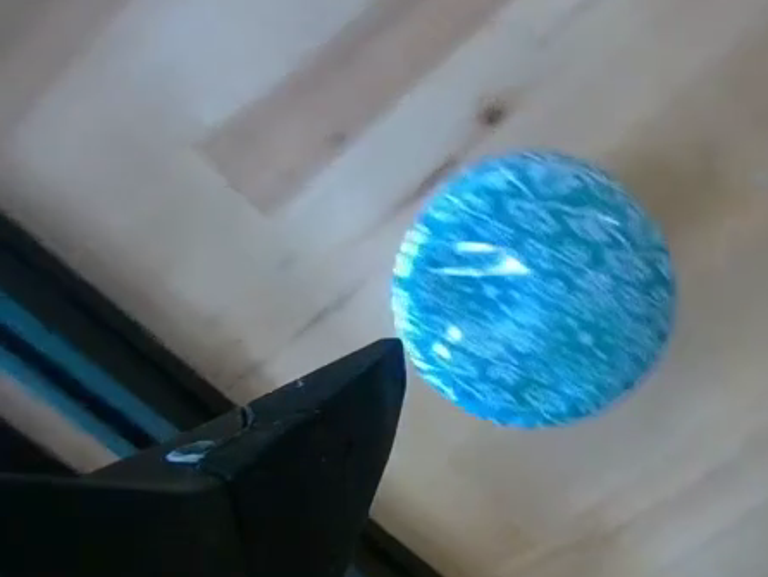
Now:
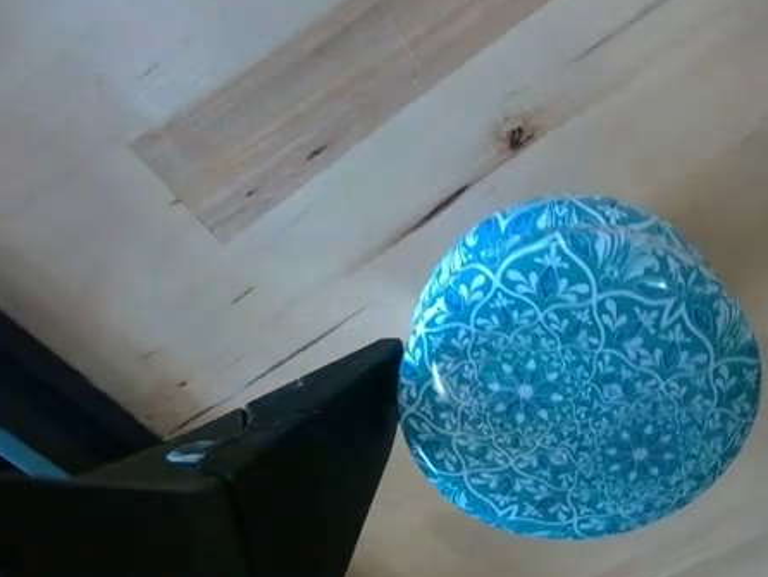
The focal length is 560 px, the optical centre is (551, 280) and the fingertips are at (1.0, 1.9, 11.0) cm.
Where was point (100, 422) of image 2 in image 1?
[175, 378]
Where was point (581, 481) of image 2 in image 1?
[543, 366]
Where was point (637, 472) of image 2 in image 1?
[588, 358]
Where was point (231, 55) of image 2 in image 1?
[270, 69]
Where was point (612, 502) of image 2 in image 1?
[570, 384]
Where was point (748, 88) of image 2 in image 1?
[665, 59]
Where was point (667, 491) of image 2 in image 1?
[613, 372]
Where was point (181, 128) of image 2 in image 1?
[234, 128]
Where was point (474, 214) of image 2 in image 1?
[454, 177]
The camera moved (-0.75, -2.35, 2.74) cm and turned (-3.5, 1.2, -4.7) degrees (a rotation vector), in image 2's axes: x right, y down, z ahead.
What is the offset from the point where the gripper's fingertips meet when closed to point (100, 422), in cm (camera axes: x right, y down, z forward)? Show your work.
Match in image 1: (175, 378)
Lens distortion: small
Without the rotation = (175, 378) rotated by (3.5, -1.2, 4.7) degrees = (155, 313)
Parallax in y = 313 - 422 = -109 px
Pixels from centre = 313 - 280 = 33 px
Depth = (focal length · move down - pixels from centre · move ahead) / parallax = (560 · (-2.35) - 33 · 2.74) / (-109) = (-1316 - 90.42) / (-109) = -1406.42 / (-109) = 12.9 cm
Right of the camera = (x - centre x) · depth / focal length = (100 - 551) · 12.9 / 560 = -10.4 cm
Down from the camera = (y - centre y) · depth / focal length = (422 - 280) · 12.9 / 560 = 3.3 cm
Offset = (right, down, depth) - fingertips = (-10.4, 3.3, 12.9) - (1.0, 1.9, 11.0) = (-11.4, 1.4, 1.9) cm
Between the fingers? no
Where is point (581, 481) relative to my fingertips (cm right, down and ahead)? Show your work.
Match in image 1: (543, 366)
Lens distortion: small
Without the rotation = (543, 366) rotated by (3.5, -1.2, 4.7) degrees = (526, 330)
Parallax in y = 330 - 481 = -151 px
Pixels from centre = 330 - 280 = 50 px
Depth = (focal length · move down - pixels from centre · move ahead) / parallax = (560 · (-2.35) - 50 · 2.74) / (-151) = (-1316 - 137) / (-151) = -1453 / (-151) = 9.6 cm
Right of the camera = (x - centre x) · depth / focal length = (581 - 551) · 9.6 / 560 = 0.5 cm
Down from the camera = (y - centre y) · depth / focal length = (481 - 280) · 9.6 / 560 = 3.4 cm
Offset = (right, down, depth) - fingertips = (0.5, 3.4, 9.6) - (1.0, 1.9, 11.0) = (-0.5, 1.5, -1.4) cm
Between the fingers? maybe
